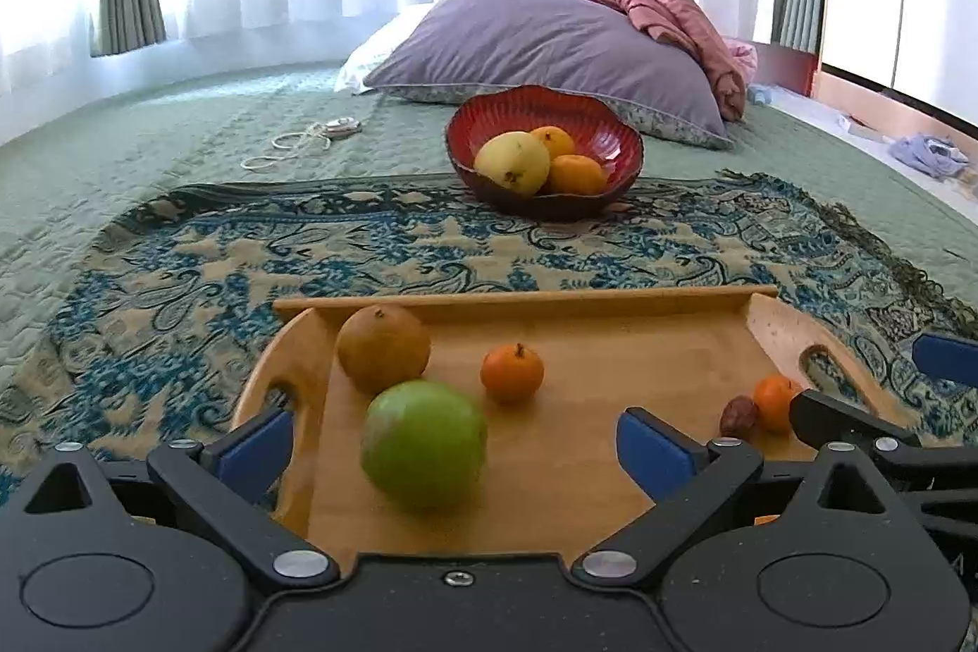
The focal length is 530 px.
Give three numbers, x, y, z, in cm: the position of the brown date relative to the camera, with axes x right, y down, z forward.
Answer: (15.5, 7.4, 25.2)
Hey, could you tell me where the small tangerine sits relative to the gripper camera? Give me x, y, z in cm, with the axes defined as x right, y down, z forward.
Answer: (2.9, 4.8, 27.7)
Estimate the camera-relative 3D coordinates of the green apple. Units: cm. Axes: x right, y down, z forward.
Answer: (-1.3, 6.5, 20.4)
